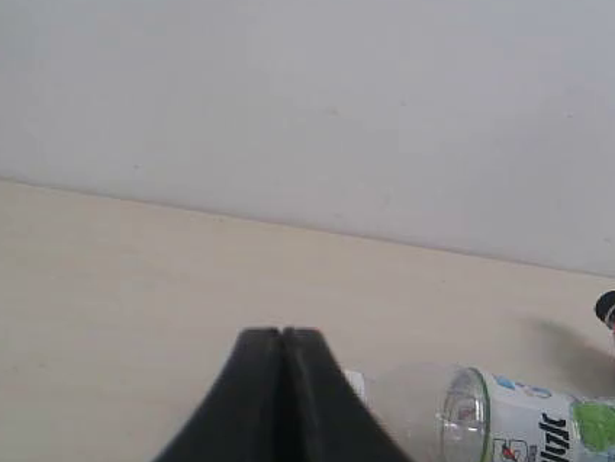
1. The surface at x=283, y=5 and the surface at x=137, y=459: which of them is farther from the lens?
The surface at x=283, y=5 is the farther one.
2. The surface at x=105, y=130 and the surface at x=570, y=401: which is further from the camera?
the surface at x=105, y=130
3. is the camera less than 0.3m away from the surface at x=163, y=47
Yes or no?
No
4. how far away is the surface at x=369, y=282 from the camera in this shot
Its depth is about 0.647m.
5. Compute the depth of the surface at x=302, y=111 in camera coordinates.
Around 0.660m.
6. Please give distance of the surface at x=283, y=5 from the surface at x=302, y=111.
About 0.100m apart.
